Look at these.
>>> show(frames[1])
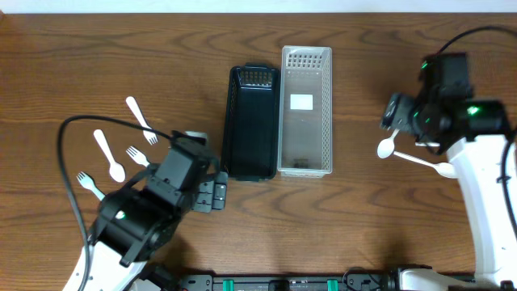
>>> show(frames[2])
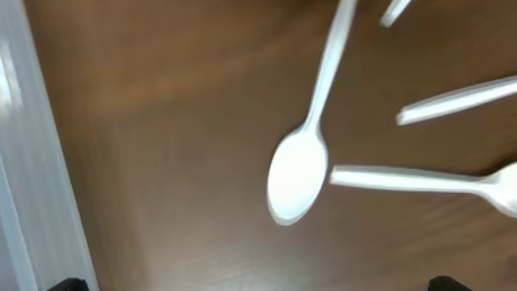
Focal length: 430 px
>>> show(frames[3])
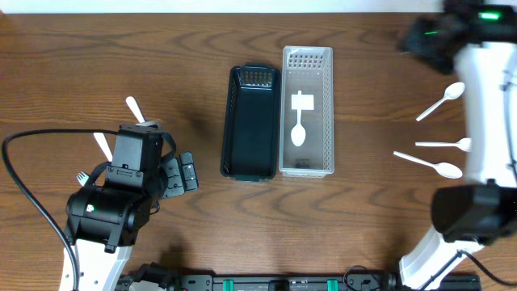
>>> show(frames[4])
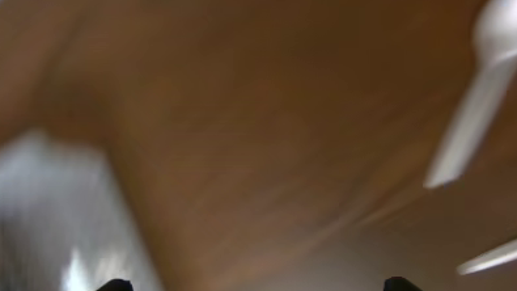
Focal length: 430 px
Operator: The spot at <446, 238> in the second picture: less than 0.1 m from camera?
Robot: no
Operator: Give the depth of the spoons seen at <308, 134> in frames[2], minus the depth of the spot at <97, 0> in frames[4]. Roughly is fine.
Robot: -0.09 m
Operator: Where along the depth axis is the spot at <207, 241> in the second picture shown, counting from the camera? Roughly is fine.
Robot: roughly 0.30 m
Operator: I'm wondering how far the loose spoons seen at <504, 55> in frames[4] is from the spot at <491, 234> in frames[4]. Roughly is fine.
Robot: roughly 0.13 m
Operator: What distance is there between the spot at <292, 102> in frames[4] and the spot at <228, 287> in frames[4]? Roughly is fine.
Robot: roughly 0.17 m
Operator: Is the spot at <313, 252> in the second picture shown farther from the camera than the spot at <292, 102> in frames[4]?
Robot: no
